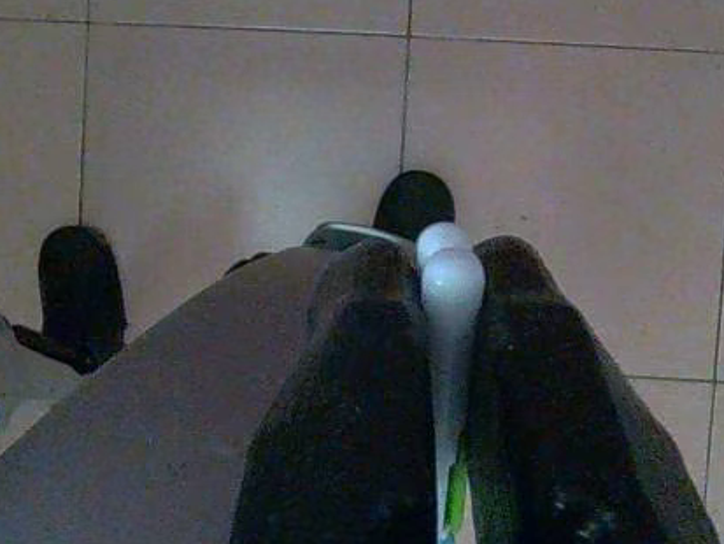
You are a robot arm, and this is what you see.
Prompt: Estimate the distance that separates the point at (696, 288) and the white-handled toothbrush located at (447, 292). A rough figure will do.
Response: Close to 64 centimetres.

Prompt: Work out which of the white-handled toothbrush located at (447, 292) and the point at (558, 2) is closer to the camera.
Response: The white-handled toothbrush located at (447, 292) is closer.

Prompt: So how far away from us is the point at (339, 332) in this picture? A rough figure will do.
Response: Maybe 7 centimetres.

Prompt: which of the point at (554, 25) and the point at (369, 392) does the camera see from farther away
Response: That's the point at (554, 25).

